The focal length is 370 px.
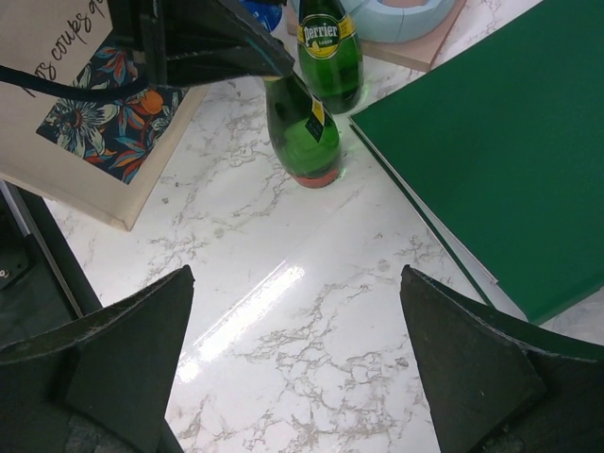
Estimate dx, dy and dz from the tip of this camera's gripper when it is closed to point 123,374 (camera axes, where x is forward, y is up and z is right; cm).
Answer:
(-5.8, -1.6, -4.2)

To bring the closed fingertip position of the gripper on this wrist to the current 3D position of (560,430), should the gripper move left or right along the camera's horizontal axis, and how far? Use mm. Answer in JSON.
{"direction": "right", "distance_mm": 46}

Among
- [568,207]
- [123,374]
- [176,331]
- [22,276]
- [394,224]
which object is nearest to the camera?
[123,374]

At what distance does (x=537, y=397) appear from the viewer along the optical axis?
0.064m

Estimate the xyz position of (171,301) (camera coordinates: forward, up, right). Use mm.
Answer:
(124, -25, -44)

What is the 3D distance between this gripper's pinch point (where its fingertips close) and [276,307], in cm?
25.9

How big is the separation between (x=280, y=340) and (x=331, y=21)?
0.314 m

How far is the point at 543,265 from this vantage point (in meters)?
0.285

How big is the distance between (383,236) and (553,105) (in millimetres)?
206

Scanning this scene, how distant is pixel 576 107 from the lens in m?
0.344

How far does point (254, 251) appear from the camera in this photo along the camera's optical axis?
1.390ft

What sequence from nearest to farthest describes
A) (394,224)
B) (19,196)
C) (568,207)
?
(568,207) → (394,224) → (19,196)

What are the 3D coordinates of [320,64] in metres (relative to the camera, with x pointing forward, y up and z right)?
(0.371, 0.164, 0.020)

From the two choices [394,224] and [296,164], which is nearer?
[296,164]

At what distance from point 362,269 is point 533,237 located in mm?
158

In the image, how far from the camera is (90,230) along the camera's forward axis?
488mm

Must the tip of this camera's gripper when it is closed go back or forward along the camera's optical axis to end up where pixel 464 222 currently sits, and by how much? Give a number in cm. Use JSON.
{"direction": "forward", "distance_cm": 17.8}

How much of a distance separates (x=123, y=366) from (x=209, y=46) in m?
0.179

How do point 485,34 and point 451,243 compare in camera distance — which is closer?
point 451,243

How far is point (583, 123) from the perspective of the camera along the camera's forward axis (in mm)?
333

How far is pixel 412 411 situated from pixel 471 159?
0.246m

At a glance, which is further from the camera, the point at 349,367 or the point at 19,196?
the point at 19,196

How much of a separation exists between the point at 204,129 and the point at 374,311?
321mm

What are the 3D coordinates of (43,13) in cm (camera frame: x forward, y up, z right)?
(30.8, 18.0, -21.6)

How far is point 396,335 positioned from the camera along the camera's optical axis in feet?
1.186

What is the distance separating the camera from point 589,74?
0.356 meters

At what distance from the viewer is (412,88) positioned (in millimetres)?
428
